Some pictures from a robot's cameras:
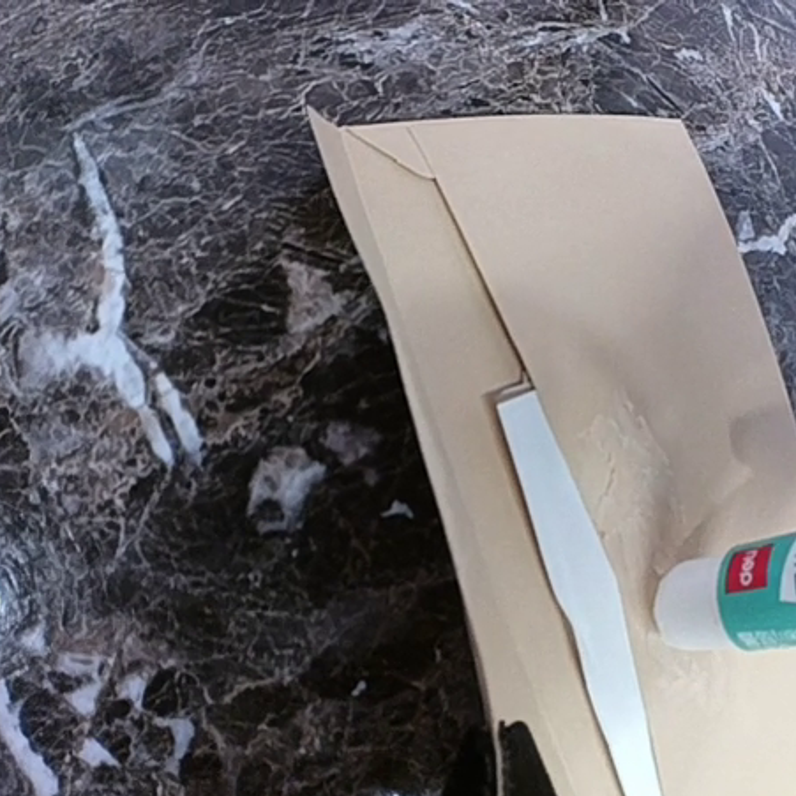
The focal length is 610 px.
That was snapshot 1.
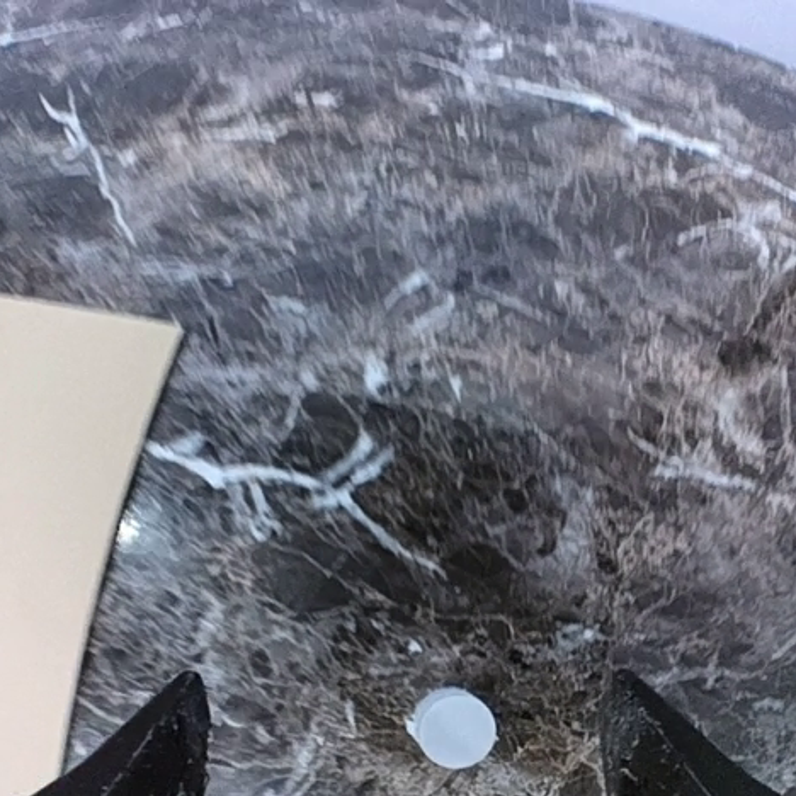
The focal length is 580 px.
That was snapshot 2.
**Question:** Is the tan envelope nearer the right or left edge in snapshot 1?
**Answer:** right

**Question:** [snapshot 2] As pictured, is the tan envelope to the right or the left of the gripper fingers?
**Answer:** left

